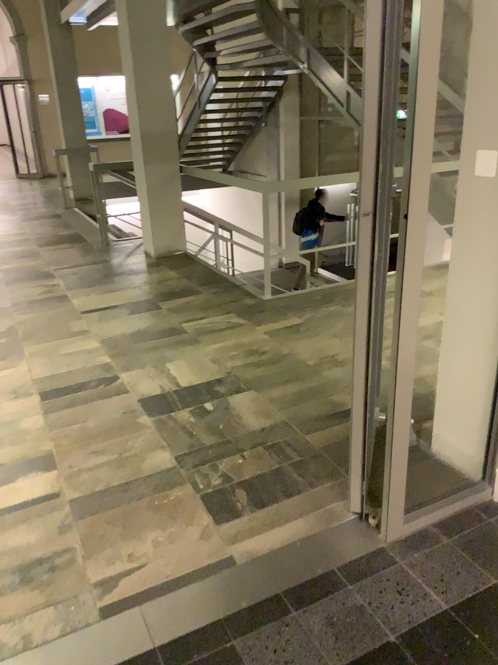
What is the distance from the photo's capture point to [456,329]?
177 centimetres

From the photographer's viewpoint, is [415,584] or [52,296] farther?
[52,296]

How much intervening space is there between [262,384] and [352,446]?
1.17m

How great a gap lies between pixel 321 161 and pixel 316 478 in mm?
2912

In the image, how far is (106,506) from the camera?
2.11m

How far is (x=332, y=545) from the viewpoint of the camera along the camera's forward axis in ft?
6.15

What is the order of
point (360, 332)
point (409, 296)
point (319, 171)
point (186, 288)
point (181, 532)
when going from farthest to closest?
point (186, 288), point (319, 171), point (181, 532), point (360, 332), point (409, 296)

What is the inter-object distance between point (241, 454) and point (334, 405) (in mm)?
600

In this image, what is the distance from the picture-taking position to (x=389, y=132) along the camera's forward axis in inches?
59.5

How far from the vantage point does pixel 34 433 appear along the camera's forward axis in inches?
104

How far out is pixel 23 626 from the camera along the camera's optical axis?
1.63 meters

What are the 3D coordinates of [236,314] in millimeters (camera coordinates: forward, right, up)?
(4051, -87, 80)

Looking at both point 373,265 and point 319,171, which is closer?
point 373,265

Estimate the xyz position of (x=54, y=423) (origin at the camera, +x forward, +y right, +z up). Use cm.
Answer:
(273, -96, -49)

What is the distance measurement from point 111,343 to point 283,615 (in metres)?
2.37

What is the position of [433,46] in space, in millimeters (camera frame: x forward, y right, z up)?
(1312, 442, 664)

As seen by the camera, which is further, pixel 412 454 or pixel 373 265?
pixel 412 454

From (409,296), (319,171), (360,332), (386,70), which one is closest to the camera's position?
(386,70)

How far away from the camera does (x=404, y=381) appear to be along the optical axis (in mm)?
1657

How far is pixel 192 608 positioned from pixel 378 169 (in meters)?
1.40

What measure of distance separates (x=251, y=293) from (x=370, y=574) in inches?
118

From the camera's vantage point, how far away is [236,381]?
306cm

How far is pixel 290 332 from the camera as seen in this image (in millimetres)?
3678
